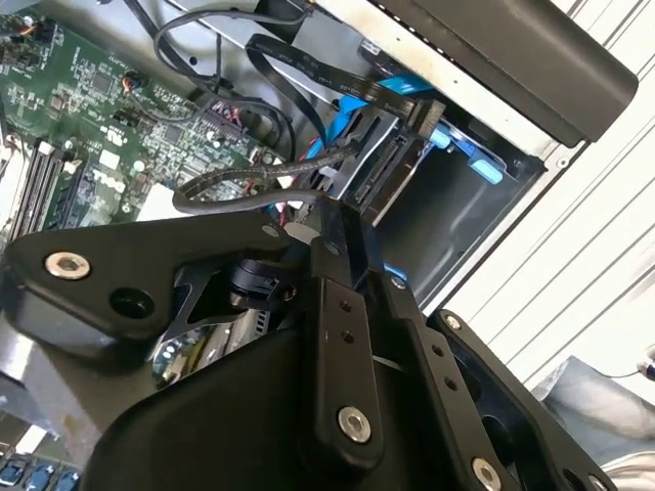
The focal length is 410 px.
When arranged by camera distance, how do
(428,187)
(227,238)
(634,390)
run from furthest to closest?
(634,390), (428,187), (227,238)

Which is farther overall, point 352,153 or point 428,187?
point 428,187

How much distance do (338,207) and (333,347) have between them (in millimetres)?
86

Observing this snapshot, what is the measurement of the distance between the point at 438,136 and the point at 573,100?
0.178 ft

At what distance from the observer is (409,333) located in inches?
3.81

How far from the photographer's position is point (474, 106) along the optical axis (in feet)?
0.538

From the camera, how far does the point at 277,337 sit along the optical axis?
0.087 meters

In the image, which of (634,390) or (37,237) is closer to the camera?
(37,237)

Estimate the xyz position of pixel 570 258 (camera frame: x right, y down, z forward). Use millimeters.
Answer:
(238, 14, 392)

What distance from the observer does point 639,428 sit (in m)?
0.764

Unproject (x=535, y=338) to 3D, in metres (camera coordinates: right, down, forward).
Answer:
(0.228, 0.102, 0.438)

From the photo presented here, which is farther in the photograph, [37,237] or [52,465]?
[52,465]

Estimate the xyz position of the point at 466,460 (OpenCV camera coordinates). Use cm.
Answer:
(2.3, 3.6, 6.6)

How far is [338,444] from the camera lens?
2.40 inches

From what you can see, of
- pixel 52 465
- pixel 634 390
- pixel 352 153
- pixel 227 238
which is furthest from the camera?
pixel 634 390

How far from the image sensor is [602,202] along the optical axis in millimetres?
364

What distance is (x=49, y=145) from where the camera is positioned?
29.9cm

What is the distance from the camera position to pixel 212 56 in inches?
11.76

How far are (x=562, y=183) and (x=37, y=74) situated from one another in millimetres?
432

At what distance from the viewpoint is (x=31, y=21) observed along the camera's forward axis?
0.274 m

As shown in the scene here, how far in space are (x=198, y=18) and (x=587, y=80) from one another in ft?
0.608

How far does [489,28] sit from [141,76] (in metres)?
0.245

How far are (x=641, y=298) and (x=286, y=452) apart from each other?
49.0cm
